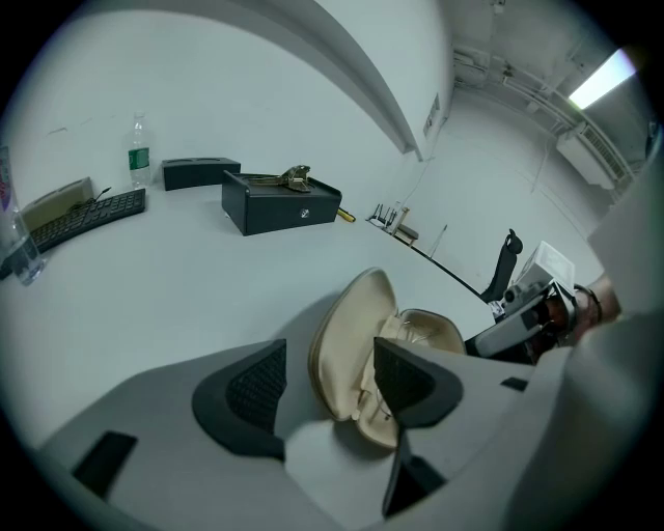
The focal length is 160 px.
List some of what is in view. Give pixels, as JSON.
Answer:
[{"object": "raised lid", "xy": [347, 332]}]

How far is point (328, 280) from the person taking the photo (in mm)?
226

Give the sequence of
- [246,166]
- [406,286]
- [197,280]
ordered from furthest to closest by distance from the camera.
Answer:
[246,166] > [406,286] > [197,280]

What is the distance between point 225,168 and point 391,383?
0.603 meters

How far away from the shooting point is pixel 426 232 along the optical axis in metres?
2.299

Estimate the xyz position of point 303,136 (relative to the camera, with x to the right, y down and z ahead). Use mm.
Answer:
(-137, -639, 650)

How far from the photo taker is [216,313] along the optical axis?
0.431 feet

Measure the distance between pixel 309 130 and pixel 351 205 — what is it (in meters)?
0.873

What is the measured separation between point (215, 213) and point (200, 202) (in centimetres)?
7.5

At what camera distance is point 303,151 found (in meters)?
0.715

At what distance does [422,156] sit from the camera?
68.73 inches

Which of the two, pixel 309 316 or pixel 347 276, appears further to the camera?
pixel 347 276

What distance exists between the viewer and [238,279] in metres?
0.173

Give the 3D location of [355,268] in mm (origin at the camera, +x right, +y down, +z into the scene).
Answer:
(43, 7, 272)

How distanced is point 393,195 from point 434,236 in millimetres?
963

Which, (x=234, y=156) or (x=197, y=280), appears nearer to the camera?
(x=197, y=280)

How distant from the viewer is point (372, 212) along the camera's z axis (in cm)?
195.7

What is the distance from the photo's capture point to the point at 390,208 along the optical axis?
2.008m
